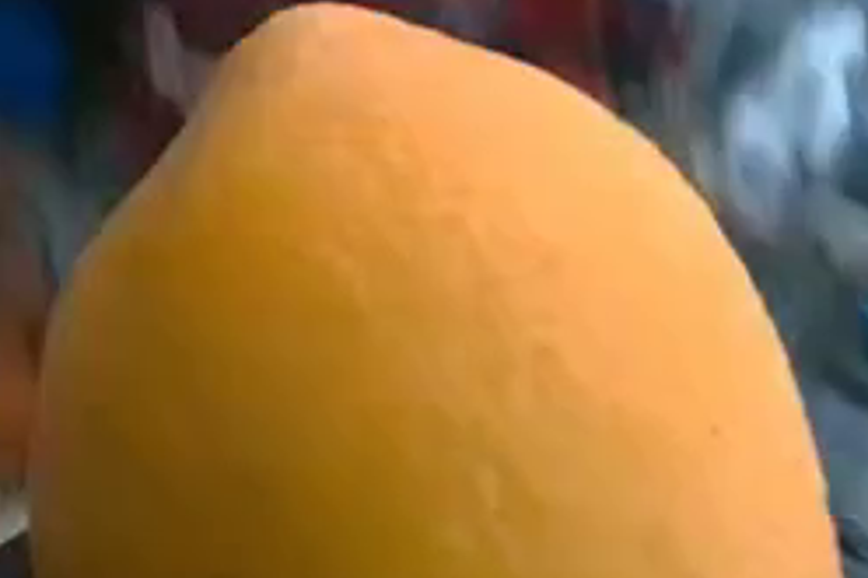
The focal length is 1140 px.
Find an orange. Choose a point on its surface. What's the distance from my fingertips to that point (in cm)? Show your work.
Where the fingertips would meet: at (417, 560), depth ≈ 10.9 cm
Orange: at (442, 572), depth ≈ 6.3 cm
Forward = object depth − fingertip depth = 6.3 − 10.9 = -4.6 cm
Right of the fingertips ≈ -0.3 cm
Down from the fingertips ≈ -0.7 cm
Total distance = √(forward² + right² + down²) = √((-4.6)² + (-0.3)² + (-0.7)²) = 4.7 cm
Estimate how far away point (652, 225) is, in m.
0.074
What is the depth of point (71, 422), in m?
0.075
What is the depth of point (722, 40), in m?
3.404
